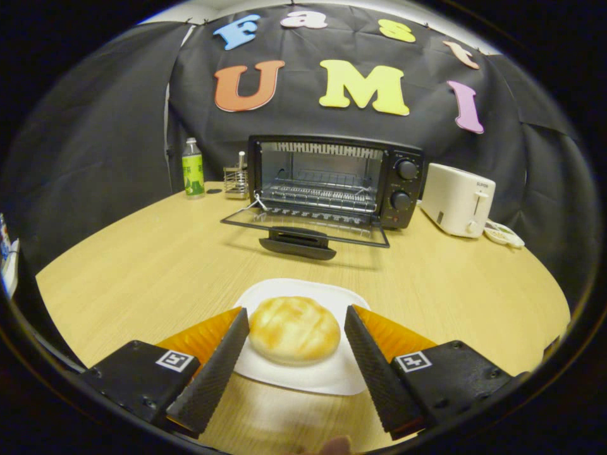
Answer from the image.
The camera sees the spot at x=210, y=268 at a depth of 25.5 cm.
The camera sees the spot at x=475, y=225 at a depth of 36.0 cm.
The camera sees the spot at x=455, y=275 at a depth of 25.6 cm.
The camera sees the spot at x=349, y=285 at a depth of 23.9 cm.
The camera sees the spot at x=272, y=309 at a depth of 14.6 cm.
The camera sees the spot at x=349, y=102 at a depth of 62.6 cm.
